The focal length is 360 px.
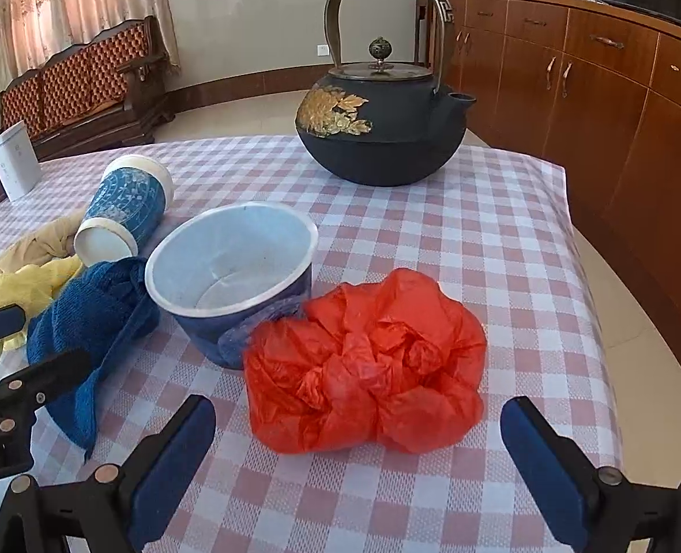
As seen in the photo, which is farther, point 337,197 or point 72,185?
point 72,185

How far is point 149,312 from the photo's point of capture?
0.589ft

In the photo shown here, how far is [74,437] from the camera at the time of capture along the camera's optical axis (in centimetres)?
13.7

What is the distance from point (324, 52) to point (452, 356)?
103.74 inches

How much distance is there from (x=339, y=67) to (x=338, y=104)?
63mm

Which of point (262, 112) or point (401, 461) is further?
point (262, 112)

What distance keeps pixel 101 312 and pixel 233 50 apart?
2587 mm

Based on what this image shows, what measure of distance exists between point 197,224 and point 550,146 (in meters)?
1.264

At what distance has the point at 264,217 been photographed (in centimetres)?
18.7

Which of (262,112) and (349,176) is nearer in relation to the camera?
(349,176)

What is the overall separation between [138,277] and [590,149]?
117.4 centimetres

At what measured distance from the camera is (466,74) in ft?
4.951

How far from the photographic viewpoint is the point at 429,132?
23.6 centimetres

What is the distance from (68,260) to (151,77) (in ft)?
7.589

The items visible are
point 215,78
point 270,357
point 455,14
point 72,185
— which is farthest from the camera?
point 215,78

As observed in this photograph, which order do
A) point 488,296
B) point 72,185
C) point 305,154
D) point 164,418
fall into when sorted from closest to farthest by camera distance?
point 164,418, point 488,296, point 305,154, point 72,185

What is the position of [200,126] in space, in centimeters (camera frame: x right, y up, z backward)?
(-88.3, 94.7, -196.2)

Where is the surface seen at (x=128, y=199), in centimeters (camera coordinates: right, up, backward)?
(-15.7, 5.8, -22.4)

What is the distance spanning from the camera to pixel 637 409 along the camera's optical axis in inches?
20.93

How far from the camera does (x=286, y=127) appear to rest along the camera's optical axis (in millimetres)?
1786

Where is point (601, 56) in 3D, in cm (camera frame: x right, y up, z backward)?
(74.2, 66.2, -67.0)

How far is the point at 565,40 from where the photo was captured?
30.94 inches

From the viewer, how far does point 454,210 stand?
0.263 meters
